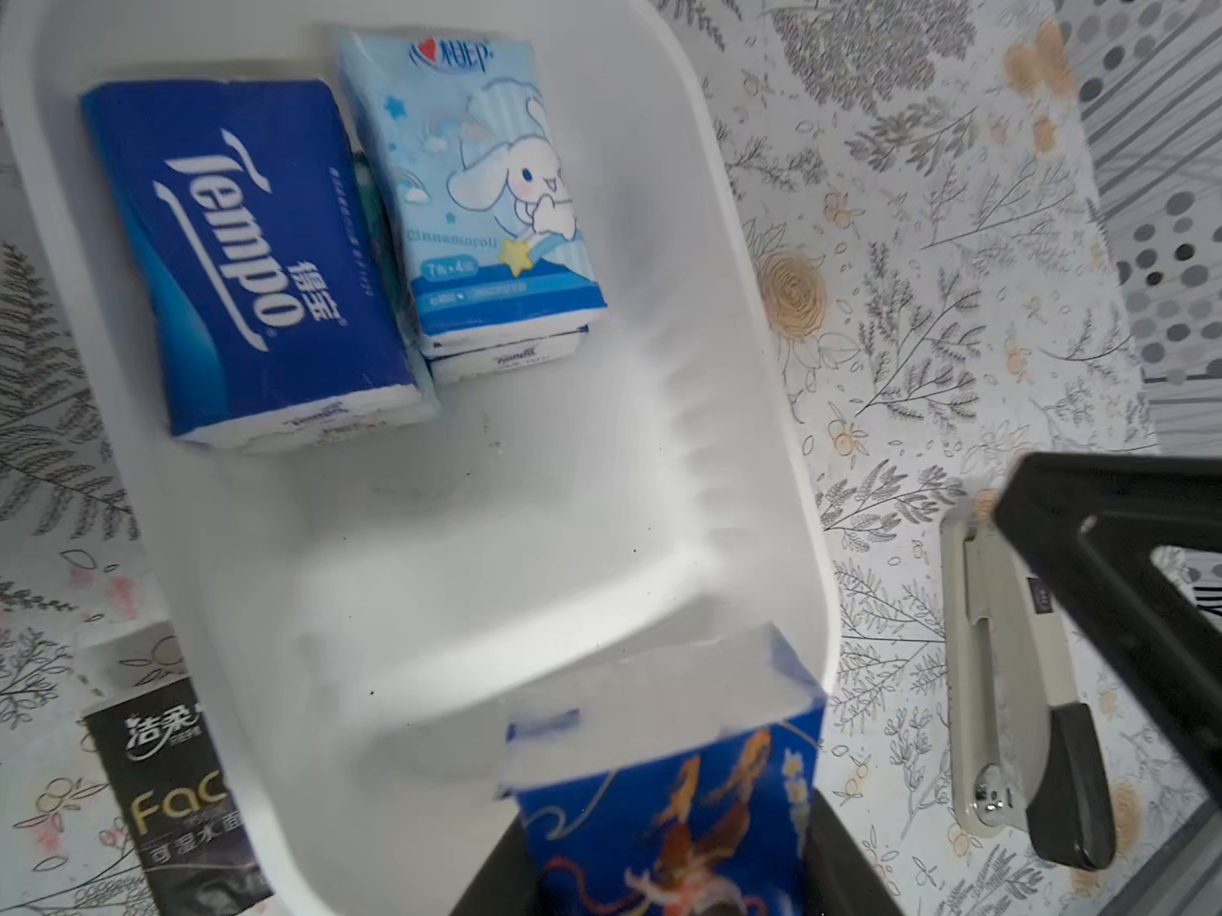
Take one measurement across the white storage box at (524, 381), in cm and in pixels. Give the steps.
True span ≈ 16.5 cm
Edge pixels: (134, 504), (761, 308)
Apparent span = √((761 − 134)² + (504 − 308)²) = 657 px
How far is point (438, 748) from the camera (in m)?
0.18
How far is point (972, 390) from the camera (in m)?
0.31
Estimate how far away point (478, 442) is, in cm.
19.6
